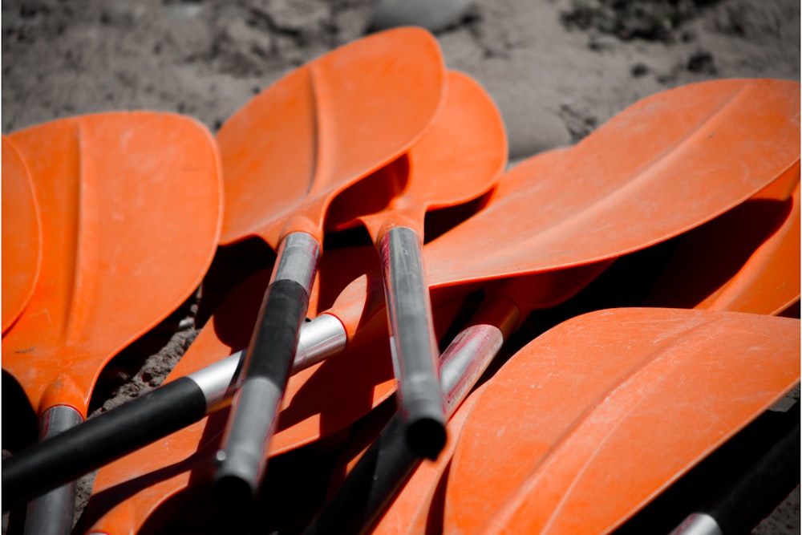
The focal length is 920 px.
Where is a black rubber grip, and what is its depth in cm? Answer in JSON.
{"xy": [277, 331], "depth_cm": 94.0}
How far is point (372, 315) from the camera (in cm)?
110.5
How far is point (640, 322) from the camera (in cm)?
113.1
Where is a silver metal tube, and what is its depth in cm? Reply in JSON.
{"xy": [266, 371], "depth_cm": 87.5}
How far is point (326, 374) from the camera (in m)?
1.13
